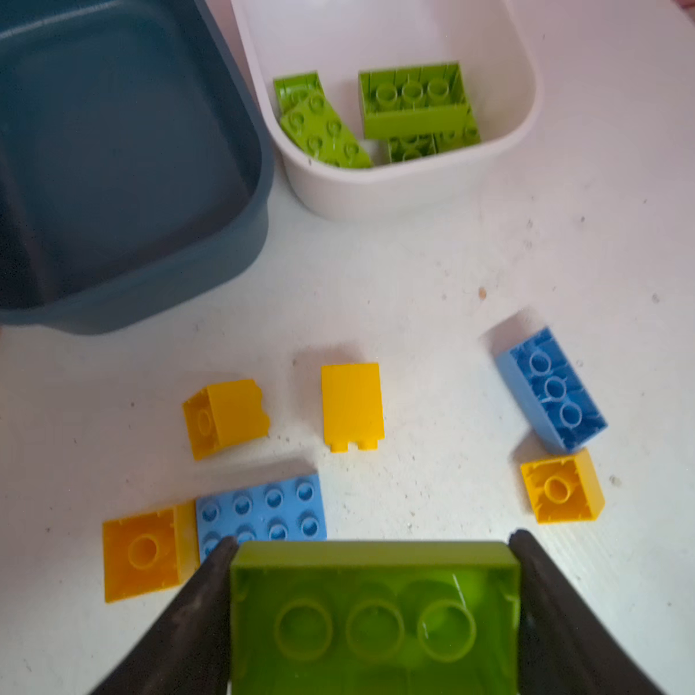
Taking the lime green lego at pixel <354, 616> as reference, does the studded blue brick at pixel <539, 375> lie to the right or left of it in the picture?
right

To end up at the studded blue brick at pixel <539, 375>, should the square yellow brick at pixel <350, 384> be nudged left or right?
right

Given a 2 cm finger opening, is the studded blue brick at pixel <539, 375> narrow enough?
no

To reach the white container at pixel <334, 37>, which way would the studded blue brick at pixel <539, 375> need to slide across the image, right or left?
left

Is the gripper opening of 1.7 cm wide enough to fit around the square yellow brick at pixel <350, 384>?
no

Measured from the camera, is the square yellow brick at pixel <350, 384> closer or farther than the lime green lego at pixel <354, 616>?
farther

